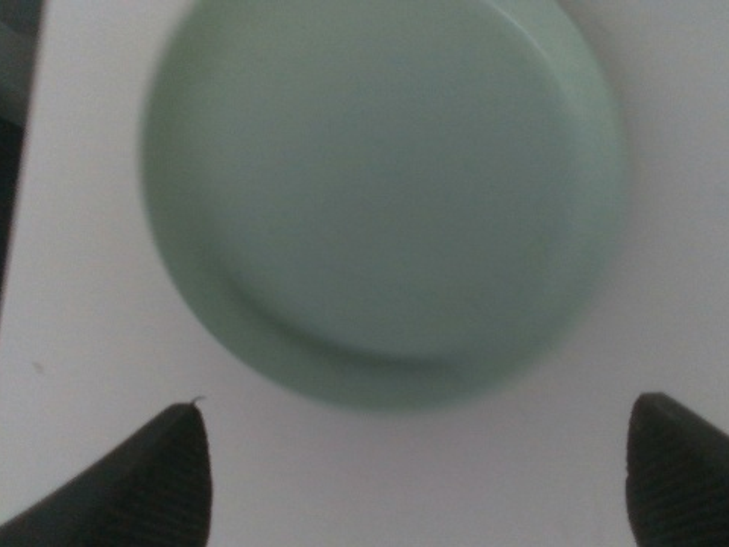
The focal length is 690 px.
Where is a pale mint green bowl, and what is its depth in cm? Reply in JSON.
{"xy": [385, 157], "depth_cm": 27.8}
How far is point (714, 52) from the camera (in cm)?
29.1
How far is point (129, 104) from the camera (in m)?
0.27
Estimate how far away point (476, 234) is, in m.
0.28
